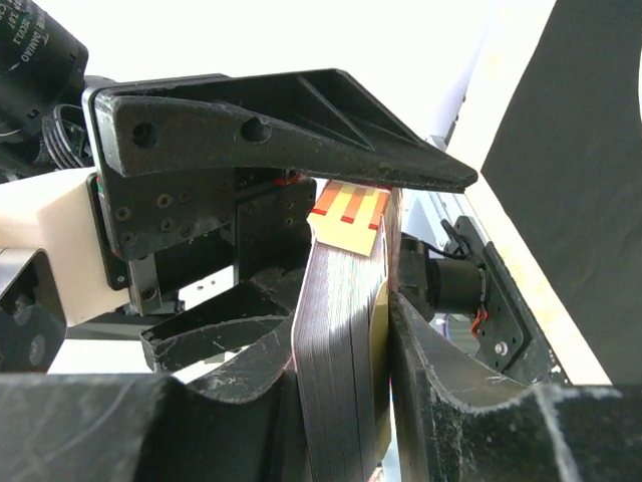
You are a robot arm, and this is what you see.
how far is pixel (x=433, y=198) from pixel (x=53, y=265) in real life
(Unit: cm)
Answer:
56 centimeters
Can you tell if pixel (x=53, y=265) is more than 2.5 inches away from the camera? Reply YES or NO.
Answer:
YES
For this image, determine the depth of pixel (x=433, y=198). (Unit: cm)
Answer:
65 centimeters
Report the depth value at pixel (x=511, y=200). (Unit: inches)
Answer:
18 inches
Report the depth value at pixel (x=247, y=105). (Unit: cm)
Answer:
16 centimeters
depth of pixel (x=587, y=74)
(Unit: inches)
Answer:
14 inches
